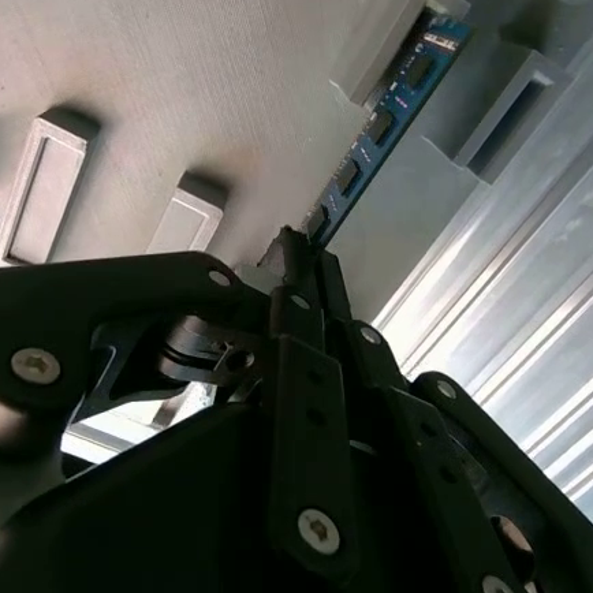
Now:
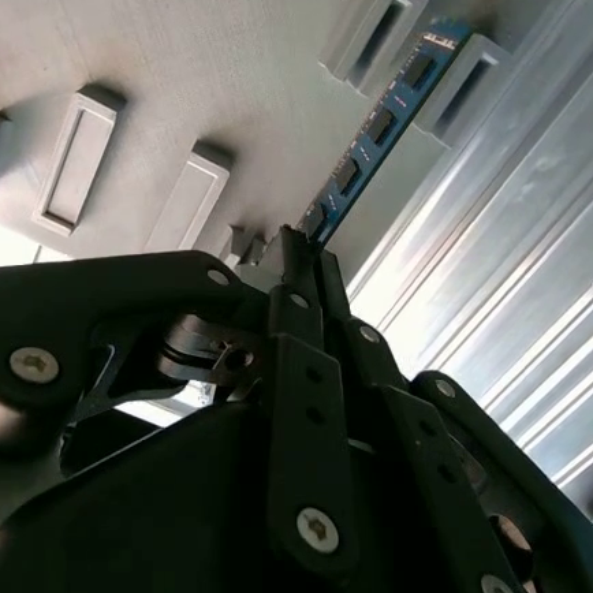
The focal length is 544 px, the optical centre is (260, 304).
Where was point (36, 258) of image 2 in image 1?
hidden
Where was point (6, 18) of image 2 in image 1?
out of view
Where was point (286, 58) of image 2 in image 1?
[291, 75]
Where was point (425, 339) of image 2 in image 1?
hidden
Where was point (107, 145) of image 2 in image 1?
[78, 178]
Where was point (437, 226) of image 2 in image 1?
[466, 267]
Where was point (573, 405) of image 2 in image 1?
out of view
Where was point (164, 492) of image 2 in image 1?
on the gripper
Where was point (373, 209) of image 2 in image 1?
[393, 250]
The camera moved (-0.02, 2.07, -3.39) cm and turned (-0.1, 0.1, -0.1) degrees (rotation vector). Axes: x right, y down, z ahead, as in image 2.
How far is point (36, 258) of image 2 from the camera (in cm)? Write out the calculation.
Match in image 1: hidden, so can't triangulate
Estimated depth ≈ 25.5 cm
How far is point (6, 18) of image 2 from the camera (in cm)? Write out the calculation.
Match in image 1: out of view, so can't triangulate
Estimated depth ≈ 19.5 cm
